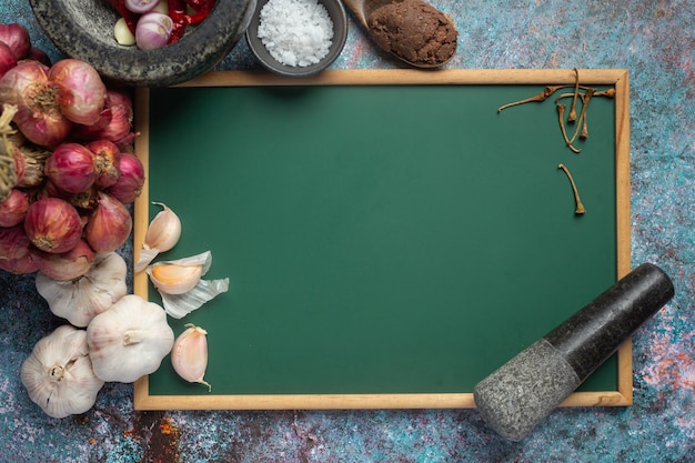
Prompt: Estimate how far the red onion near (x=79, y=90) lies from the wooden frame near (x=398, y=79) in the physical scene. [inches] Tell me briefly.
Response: Close to 8 inches.

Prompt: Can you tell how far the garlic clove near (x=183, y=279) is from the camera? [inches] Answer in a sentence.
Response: The depth is 23 inches.

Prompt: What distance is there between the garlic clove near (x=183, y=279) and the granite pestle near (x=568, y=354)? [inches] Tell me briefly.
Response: roughly 9 inches

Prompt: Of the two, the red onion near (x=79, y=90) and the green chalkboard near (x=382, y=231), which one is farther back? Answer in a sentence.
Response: The green chalkboard is the farther one.

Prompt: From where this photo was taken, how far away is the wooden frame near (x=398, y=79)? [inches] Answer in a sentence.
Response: I'd say 24 inches.

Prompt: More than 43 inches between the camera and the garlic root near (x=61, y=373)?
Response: no

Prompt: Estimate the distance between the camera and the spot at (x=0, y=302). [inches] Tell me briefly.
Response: Roughly 24 inches.

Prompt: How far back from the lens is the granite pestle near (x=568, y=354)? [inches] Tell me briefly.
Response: Approximately 23 inches.

